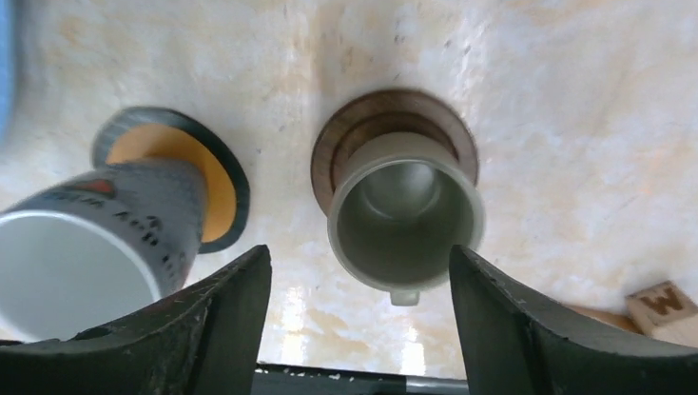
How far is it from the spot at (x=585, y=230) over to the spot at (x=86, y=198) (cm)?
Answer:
Estimated: 24.9 centimeters.
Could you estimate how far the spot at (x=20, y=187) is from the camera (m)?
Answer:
Looks like 0.242 meters.
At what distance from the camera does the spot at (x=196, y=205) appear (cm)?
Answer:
The camera is 20.5 centimeters from the spot at (x=196, y=205).
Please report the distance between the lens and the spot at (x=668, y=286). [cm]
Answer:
It's roughly 24.2 centimeters from the lens.
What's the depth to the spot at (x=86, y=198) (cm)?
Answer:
About 15.1 centimeters from the camera.
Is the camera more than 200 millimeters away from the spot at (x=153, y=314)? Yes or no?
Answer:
no
